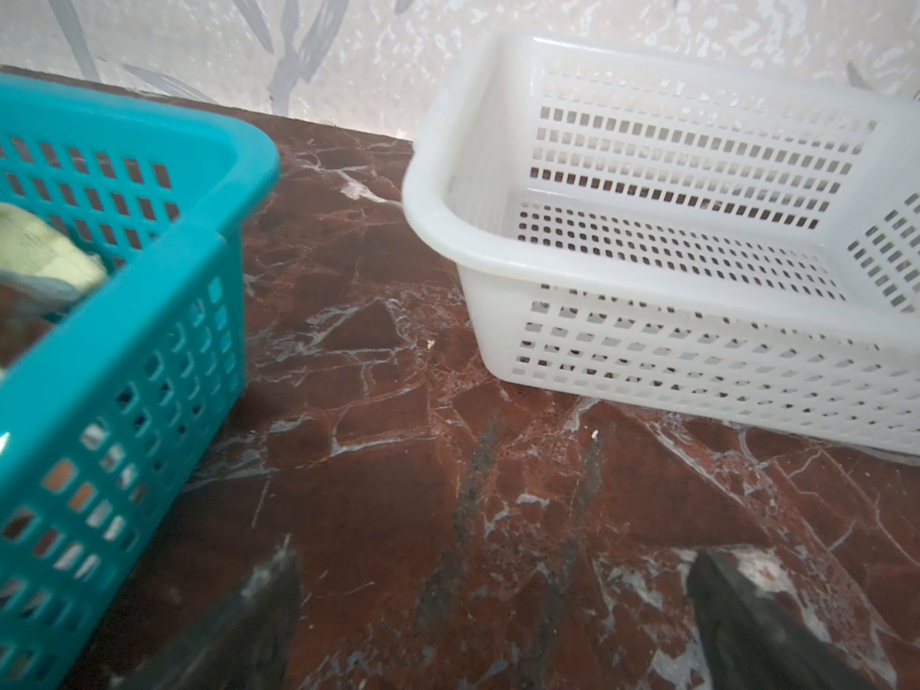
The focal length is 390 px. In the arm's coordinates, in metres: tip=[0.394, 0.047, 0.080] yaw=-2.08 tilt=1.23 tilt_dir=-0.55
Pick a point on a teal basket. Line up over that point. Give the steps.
Teal basket: pixel (38, 565)
Where the gripper would land: (466, 630)
Error right in the picture ≈ -0.111 m
Error up in the picture ≈ 0.002 m
Picture right, in the arm's axes = (cos(yaw), sin(yaw)) = (cos(-2.08), sin(-2.08)) = (-0.487, -0.873)
Picture up, in the arm's axes = (-sin(yaw), cos(yaw)) = (0.873, -0.487)
Move = error right × picture right + error up × picture up = -0.111 × (-0.487, -0.873) + 0.002 × (0.873, -0.487) = (0.056, 0.096) m
Target = tip + move = (0.394, 0.047) + (0.056, 0.096) = (0.450, 0.143) m
Length of the move = √(0.056² + 0.096²) = 0.111 m
Lined up before the move (within 0.02 m)? 0.111 ≥ 0.02, so no
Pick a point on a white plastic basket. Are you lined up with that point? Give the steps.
White plastic basket: pixel (831, 234)
Where the gripper would land: (466, 630)
Error right in the picture ≈ 0.298 m
Error up in the picture ≈ 0.260 m
Picture right, in the arm's axes = (cos(yaw), sin(yaw)) = (cos(-2.08), sin(-2.08)) = (-0.487, -0.873)
Picture up, in the arm's axes = (-sin(yaw), cos(yaw)) = (0.873, -0.487)
Move = error right × picture right + error up × picture up = 0.298 × (-0.487, -0.873) + 0.260 × (0.873, -0.487) = (0.082, -0.387) m
Target = tip + move = (0.394, 0.047) + (0.082, -0.387) = (0.476, -0.340) m
Length of the move = √(0.082² + (-0.387)²) = 0.396 m
Lined up (within 0.02 m)? 0.396 ≥ 0.02, so no
